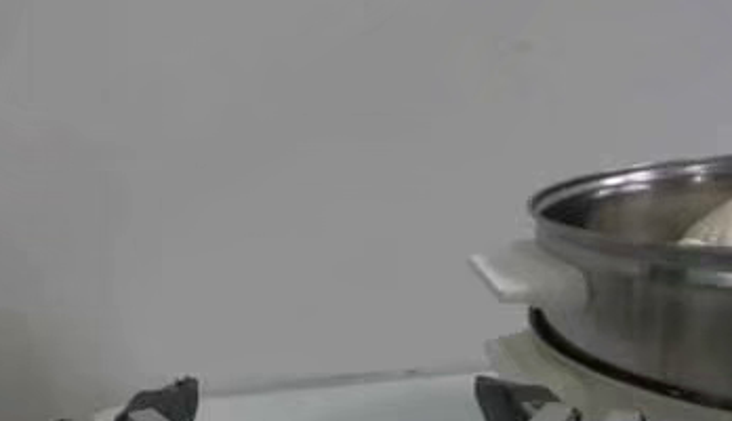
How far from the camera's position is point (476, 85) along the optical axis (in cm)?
68.7

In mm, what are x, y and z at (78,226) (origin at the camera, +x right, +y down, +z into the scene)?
(-300, 16, 694)

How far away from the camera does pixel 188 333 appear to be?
71.8 centimetres

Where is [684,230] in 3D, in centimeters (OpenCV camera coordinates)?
(23.1, 1.5, 52.7)

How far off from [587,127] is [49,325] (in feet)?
1.94

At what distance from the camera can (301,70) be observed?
0.68 m

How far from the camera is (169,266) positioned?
70.5 centimetres

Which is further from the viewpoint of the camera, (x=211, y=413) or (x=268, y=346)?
(x=268, y=346)

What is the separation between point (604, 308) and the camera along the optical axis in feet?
1.16

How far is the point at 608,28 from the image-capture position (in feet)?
2.24

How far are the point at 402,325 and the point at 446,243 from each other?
0.320 feet

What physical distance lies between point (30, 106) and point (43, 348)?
25.8cm

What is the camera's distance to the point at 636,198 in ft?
1.72

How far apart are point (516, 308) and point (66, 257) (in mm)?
472

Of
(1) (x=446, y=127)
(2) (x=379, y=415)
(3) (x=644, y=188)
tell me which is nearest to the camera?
(3) (x=644, y=188)

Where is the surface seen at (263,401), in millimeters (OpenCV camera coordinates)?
(-105, 193, 693)

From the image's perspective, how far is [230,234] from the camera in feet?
2.30

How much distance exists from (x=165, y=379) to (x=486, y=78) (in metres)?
0.46

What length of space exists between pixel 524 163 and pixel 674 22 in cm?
18.9

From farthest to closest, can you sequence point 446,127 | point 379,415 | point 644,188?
point 446,127
point 379,415
point 644,188

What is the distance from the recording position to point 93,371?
720 mm

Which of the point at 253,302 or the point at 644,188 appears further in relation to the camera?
the point at 253,302

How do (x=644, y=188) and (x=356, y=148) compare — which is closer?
(x=644, y=188)
